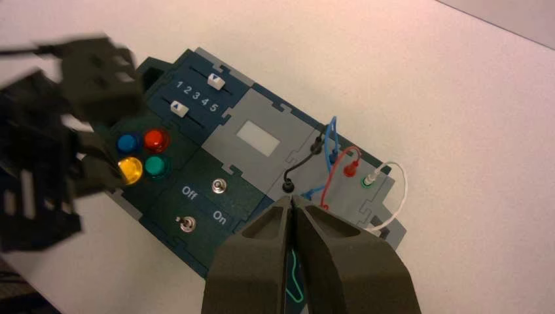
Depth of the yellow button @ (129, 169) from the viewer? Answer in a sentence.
From where the picture was taken, the yellow button @ (129, 169) is about 32.1 centimetres away.
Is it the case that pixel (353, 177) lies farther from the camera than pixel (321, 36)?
No
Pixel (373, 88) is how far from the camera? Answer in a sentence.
Looking through the camera, pixel (373, 88) is about 44.9 centimetres away.
